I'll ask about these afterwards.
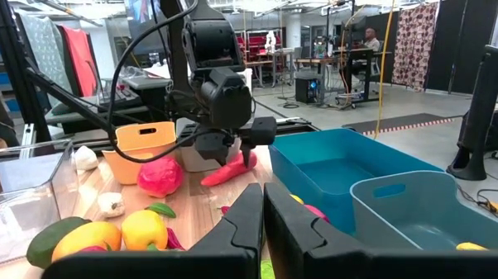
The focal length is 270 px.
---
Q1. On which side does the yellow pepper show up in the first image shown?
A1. left

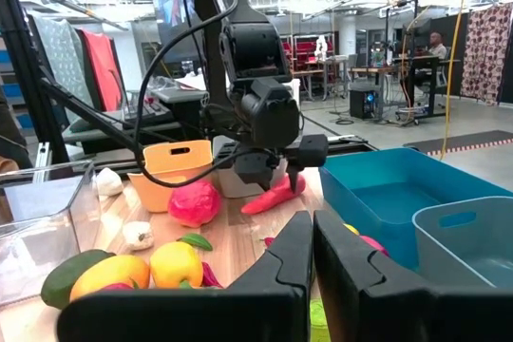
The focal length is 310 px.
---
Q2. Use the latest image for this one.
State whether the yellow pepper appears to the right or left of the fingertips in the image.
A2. left

